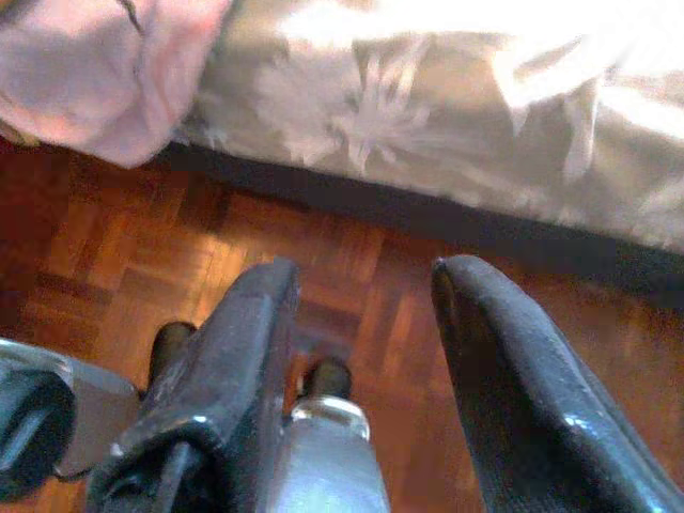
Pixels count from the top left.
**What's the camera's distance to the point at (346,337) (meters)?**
0.697

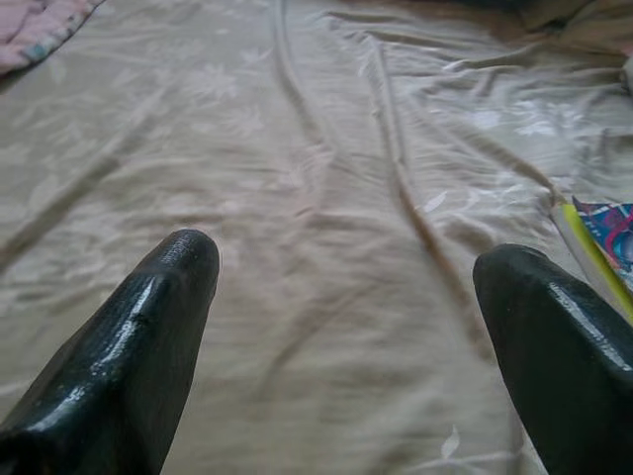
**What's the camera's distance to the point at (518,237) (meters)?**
0.379

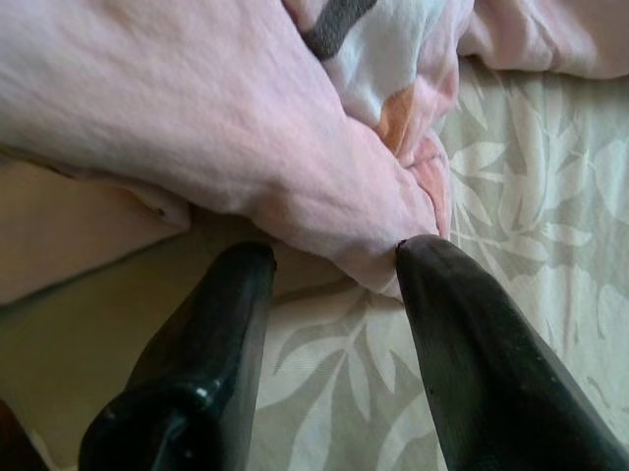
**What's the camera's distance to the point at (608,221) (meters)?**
0.202

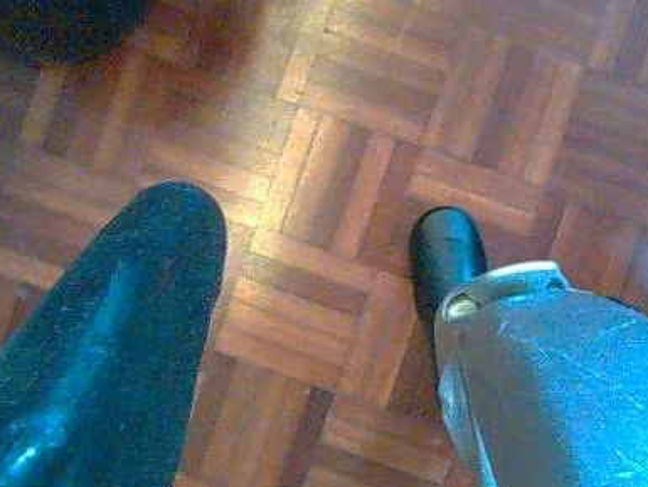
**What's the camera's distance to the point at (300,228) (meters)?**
0.660

